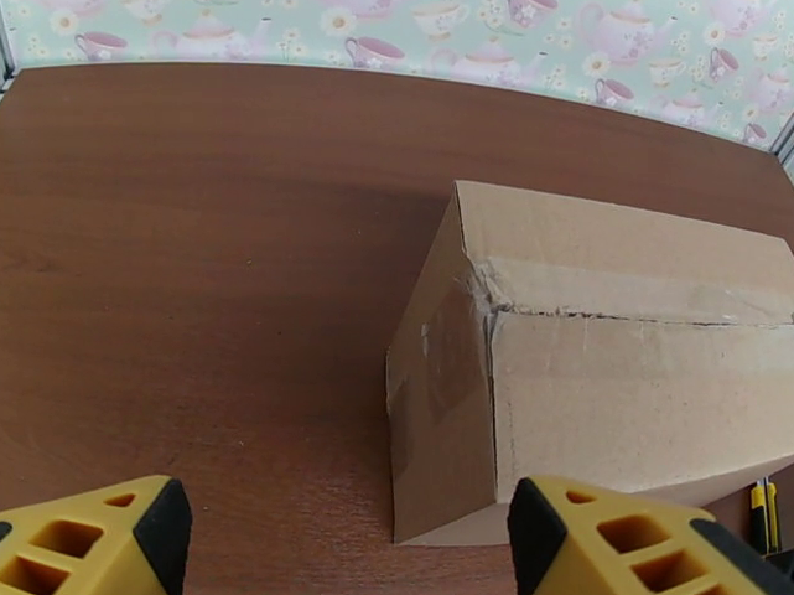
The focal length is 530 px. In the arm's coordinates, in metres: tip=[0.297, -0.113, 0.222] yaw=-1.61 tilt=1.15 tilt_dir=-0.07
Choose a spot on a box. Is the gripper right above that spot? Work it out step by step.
Box: pixel (622, 348)
Going straight down, the gripper lands at: (328, 558)
Offset right in the picture ≈ 0.105 m
Offset up in the picture ≈ 0.058 m
Picture right, in the arm's axes = (cos(yaw), sin(yaw)) = (cos(-1.61), sin(-1.61)) = (-0.039, -0.999)
Picture up, in the arm's axes = (-sin(yaw), cos(yaw)) = (0.999, -0.039)
Move = offset right · picture right + offset up · picture up = 0.105 · (-0.039, -0.999) + 0.058 · (0.999, -0.039) = (0.054, -0.107) m
Target = tip + move = (0.297, -0.113) + (0.054, -0.107) = (0.351, -0.220) m
Length of the move = √(0.054² + (-0.107)²) = 0.120 m
Lined up (within 0.02 m)? 0.120 ≥ 0.02, so no
